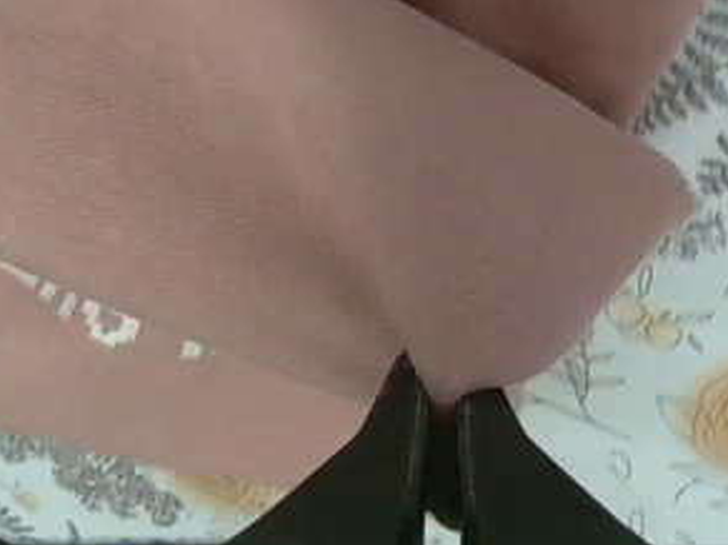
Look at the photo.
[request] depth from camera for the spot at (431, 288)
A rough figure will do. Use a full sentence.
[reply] From where the picture was taken, the spot at (431, 288) is about 137 millimetres away.
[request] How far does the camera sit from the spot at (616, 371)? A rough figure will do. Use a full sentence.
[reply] The spot at (616, 371) appears at a camera distance of 234 millimetres.
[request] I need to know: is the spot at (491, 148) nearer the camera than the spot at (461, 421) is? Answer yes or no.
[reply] No.
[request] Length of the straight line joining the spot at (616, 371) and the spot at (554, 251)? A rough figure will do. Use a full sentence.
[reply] From the spot at (616, 371) to the spot at (554, 251) it is 106 millimetres.
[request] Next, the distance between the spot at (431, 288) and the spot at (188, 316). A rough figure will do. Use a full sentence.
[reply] The spot at (431, 288) and the spot at (188, 316) are 40 millimetres apart.
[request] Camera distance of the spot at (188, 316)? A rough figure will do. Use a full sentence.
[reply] The distance from the camera to the spot at (188, 316) is 153 millimetres.
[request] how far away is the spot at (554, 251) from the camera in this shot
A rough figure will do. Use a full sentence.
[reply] Looking through the camera, the spot at (554, 251) is about 137 millimetres away.
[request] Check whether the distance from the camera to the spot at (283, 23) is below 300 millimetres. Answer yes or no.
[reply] Yes.
